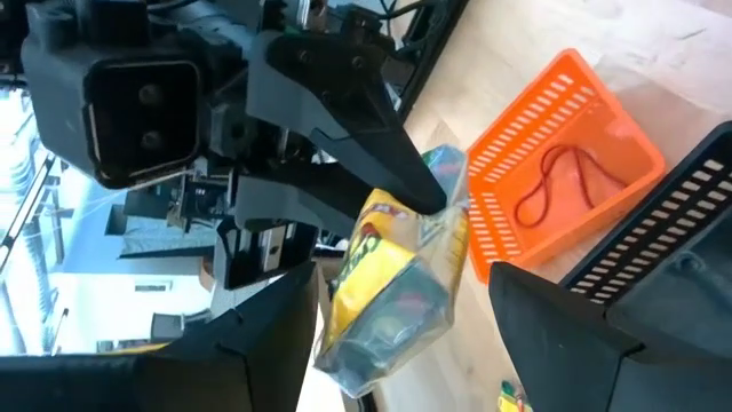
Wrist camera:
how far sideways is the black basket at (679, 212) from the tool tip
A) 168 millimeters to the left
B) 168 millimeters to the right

B) 168 millimeters to the right

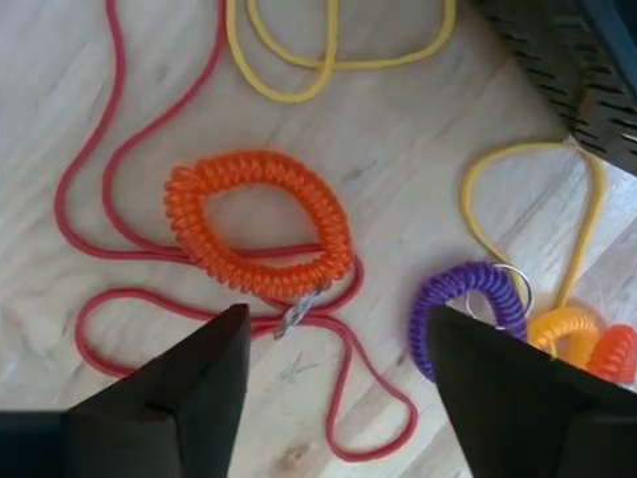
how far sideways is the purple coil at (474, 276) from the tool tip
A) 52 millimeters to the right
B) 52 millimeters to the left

A) 52 millimeters to the right

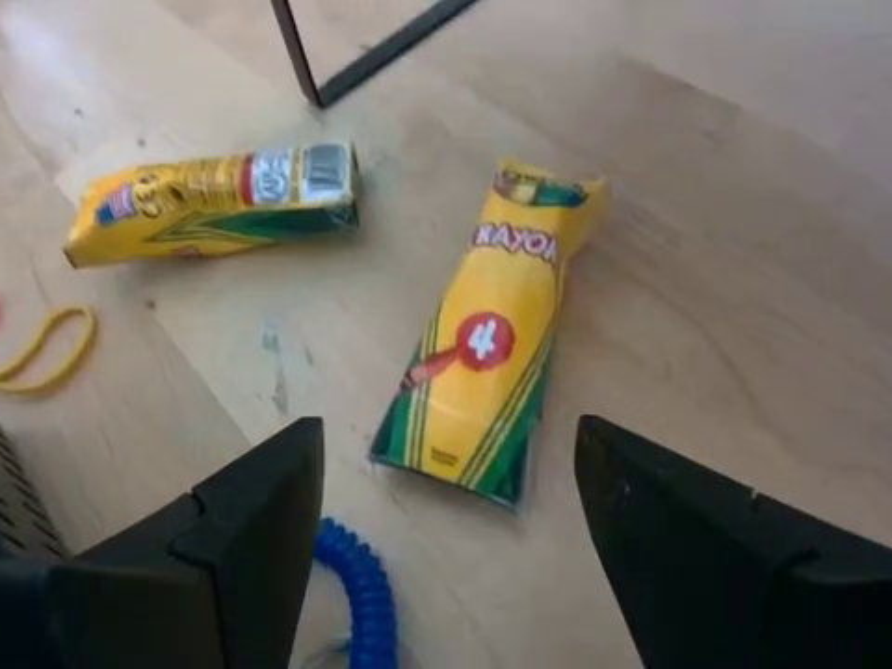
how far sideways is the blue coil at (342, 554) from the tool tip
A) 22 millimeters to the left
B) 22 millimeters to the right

A) 22 millimeters to the left

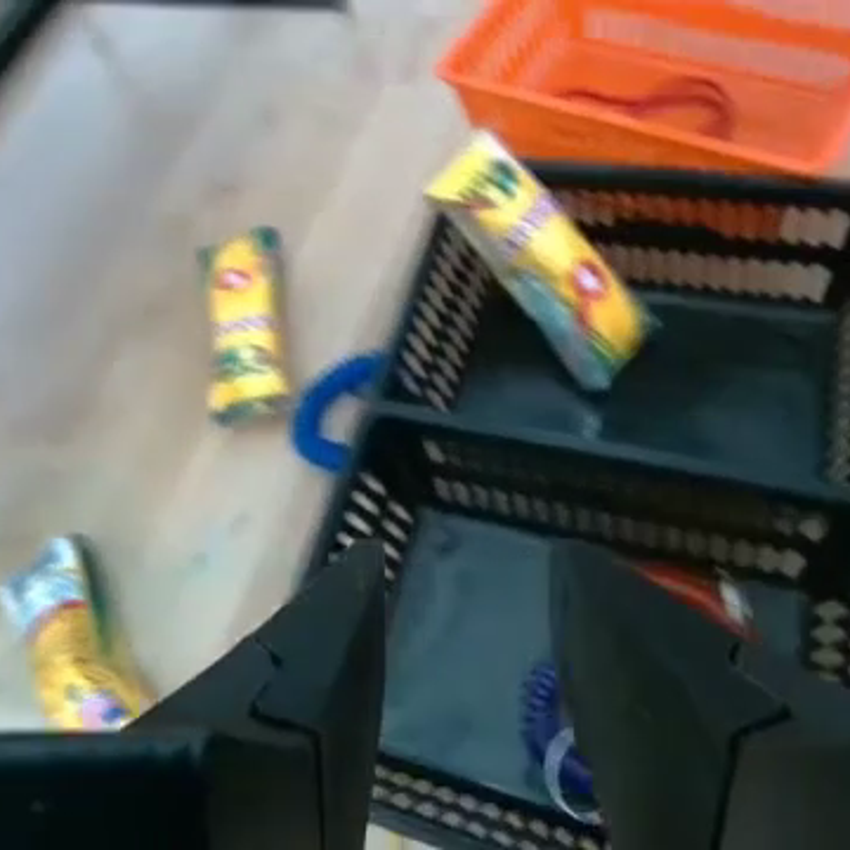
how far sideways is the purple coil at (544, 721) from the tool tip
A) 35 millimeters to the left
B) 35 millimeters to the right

B) 35 millimeters to the right

